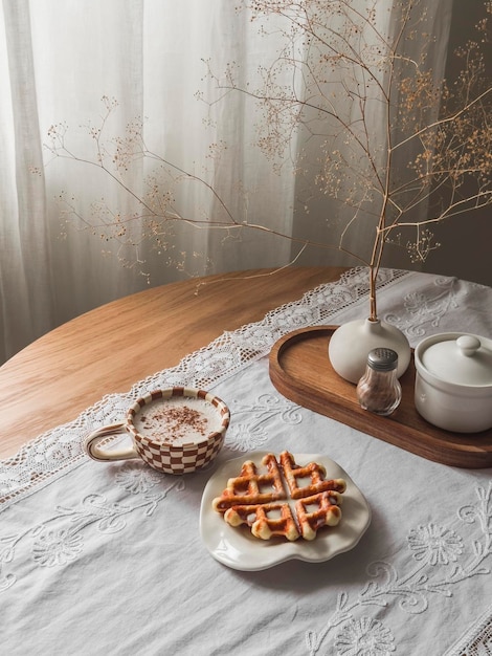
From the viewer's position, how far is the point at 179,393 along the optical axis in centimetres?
118

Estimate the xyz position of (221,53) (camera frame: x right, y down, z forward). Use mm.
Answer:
(-64, -708, 1945)

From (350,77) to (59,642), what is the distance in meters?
1.75

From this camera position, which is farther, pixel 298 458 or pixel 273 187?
pixel 273 187

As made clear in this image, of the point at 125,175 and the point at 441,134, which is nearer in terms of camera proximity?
the point at 441,134

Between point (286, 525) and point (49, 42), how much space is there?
1.34 m

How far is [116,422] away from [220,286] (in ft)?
2.07

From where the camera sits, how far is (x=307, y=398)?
1274 mm

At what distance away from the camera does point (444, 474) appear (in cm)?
112

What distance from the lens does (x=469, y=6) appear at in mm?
2492

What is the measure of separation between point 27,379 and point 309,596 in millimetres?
673

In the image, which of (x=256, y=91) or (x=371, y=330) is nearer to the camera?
(x=371, y=330)

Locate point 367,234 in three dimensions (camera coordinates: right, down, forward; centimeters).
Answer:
(40, -31, 246)

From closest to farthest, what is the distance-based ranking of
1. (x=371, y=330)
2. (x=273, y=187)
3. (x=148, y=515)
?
(x=148, y=515) → (x=371, y=330) → (x=273, y=187)

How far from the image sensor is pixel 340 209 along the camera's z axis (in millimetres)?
2387

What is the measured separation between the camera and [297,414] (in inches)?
49.5

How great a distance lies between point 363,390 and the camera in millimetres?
1215

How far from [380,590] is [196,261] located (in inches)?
55.2

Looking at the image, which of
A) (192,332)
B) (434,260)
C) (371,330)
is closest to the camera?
(371,330)

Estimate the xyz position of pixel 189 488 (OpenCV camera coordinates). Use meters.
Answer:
(-0.08, 0.23, 1.07)

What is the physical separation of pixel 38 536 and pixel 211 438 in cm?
26

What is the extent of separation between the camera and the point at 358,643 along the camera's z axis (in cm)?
84

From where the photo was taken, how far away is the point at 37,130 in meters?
1.78
